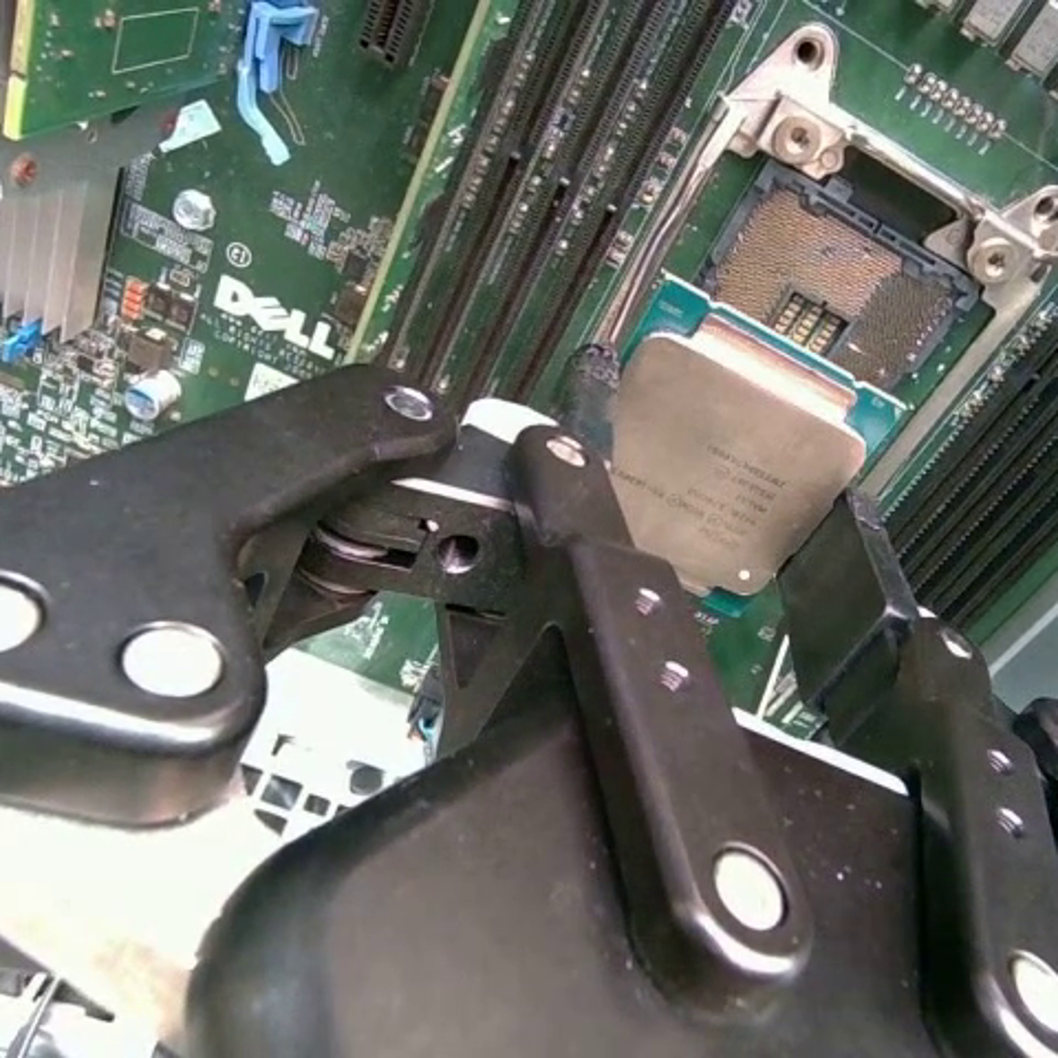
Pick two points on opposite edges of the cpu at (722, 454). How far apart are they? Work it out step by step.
Actual size ~ 4.2 cm
Edge pixels: (616, 395), (828, 513)
Size in pixels = sqrt((828 - 616)**2 + (513 - 395)**2) = 243 px
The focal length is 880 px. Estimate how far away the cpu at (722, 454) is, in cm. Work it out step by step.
Depth = focal length * actual size / size in pixels = 880 * 4.2 / 243 = 15.2 cm
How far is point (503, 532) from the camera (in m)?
0.107
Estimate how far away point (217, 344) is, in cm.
19.2
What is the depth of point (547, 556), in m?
0.094
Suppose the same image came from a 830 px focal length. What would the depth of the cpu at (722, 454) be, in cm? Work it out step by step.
Depth = focal length * actual size / size in pixels = 830 * 4.2 / 243 = 14.3 cm
